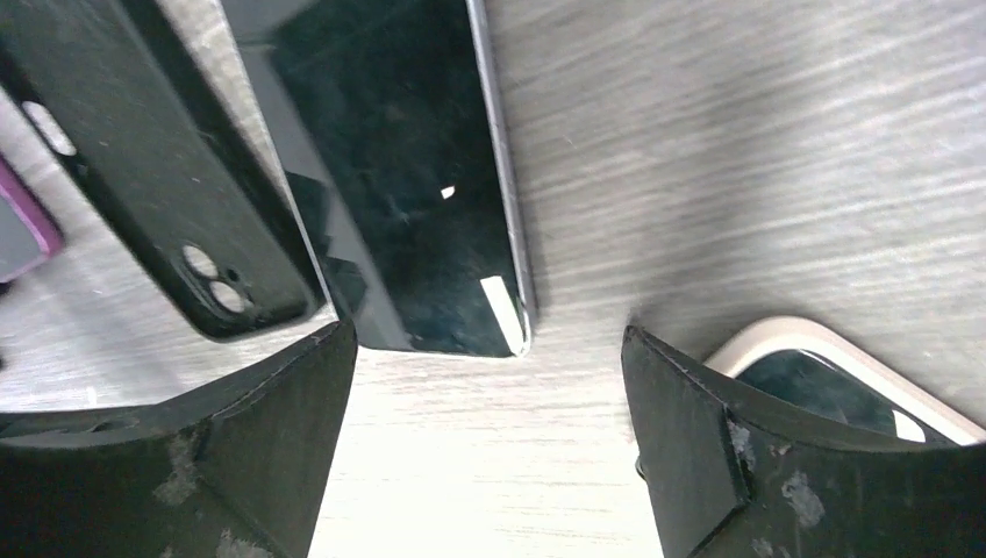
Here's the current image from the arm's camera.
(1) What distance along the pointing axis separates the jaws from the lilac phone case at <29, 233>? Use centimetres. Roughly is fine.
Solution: around 7 centimetres
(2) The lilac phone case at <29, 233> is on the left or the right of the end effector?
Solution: left
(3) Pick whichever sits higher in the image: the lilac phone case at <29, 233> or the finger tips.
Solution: the lilac phone case at <29, 233>
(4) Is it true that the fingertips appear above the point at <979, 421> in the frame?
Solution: yes
